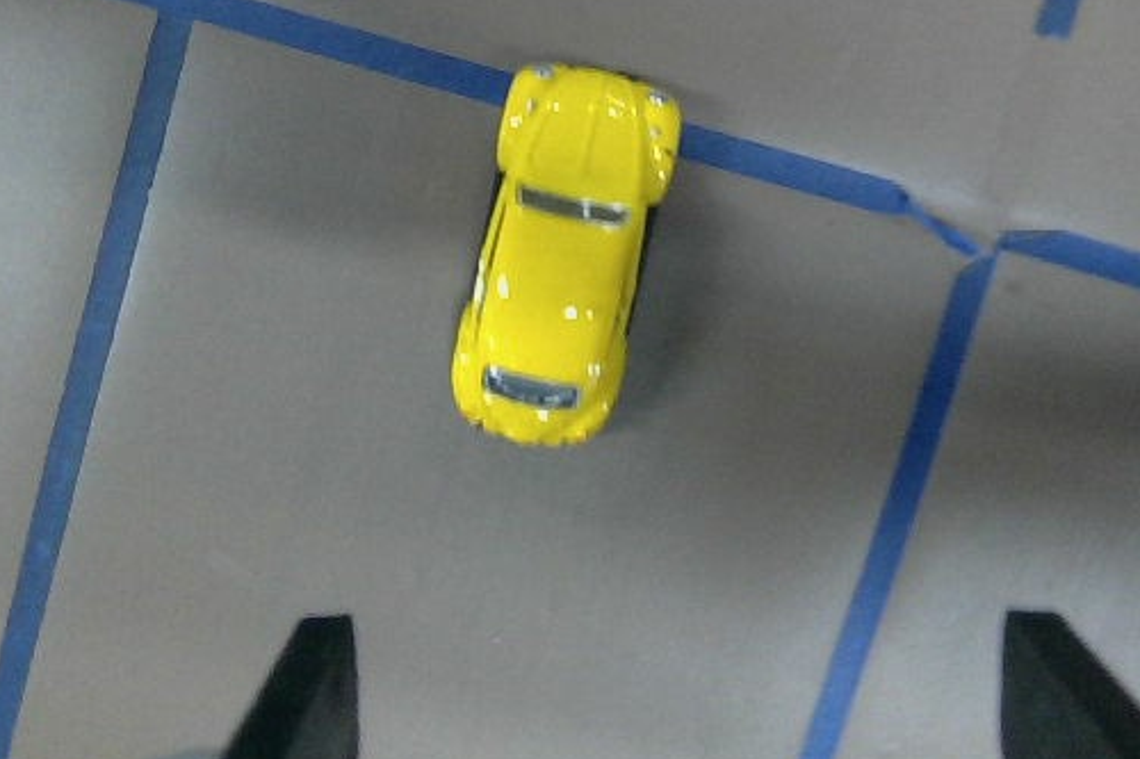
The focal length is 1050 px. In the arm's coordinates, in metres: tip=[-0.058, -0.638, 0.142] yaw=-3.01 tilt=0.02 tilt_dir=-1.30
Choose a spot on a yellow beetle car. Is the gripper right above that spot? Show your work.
Yellow beetle car: pixel (587, 135)
Spot straight below the gripper: (645, 402)
Gap right in the picture ≈ -0.016 m
Gap up in the picture ≈ 0.077 m
Picture right, in the arm's axes = (cos(yaw), sin(yaw)) = (cos(-3.01), sin(-3.01)) = (-0.991, -0.131)
Picture up, in the arm's axes = (-sin(yaw), cos(yaw)) = (0.131, -0.991)
Move = gap right * picture right + gap up * picture up = -0.016 * (-0.991, -0.131) + 0.077 * (0.131, -0.991) = (0.026, -0.074) m
New position = tip + move = (-0.058, -0.638) + (0.026, -0.074) = (-0.032, -0.712) m
Length of the move = sqrt(0.026^2 + (-0.074)^2) = 0.078 m
Lined up (within 0.02 m)? 0.078 >= 0.02, so no
